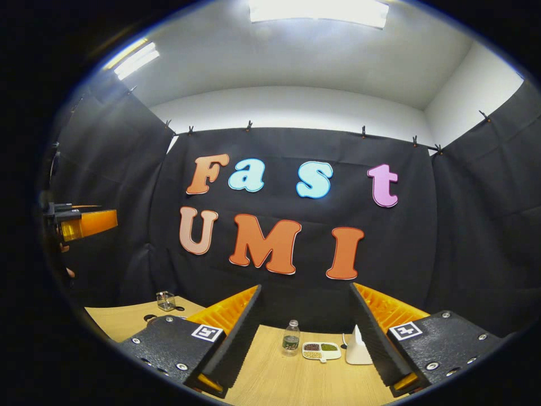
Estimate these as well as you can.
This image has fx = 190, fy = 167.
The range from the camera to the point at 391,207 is 66.3 cm.
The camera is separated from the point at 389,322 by 6.4 cm.
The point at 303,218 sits 73.2 cm from the camera.
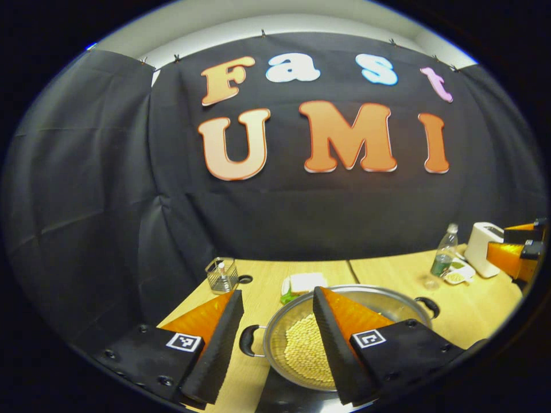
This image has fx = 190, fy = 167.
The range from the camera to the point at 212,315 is 9.3 cm.
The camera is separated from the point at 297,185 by 67.5 cm.
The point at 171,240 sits 84.8 cm from the camera.
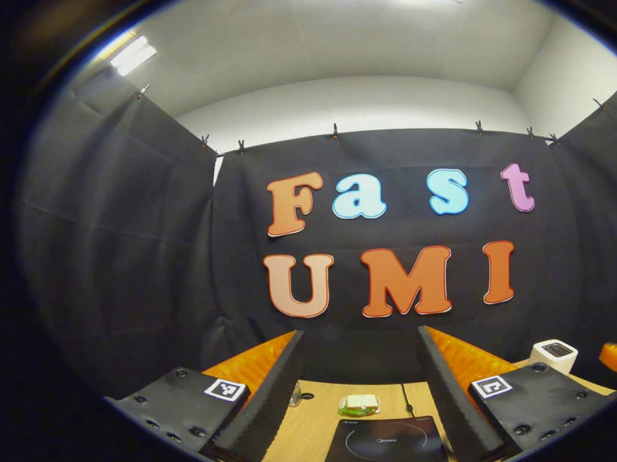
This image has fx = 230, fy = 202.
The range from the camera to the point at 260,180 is 105.3 cm.
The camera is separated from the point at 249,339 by 92.2 cm.
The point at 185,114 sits 216.8 cm from the camera.
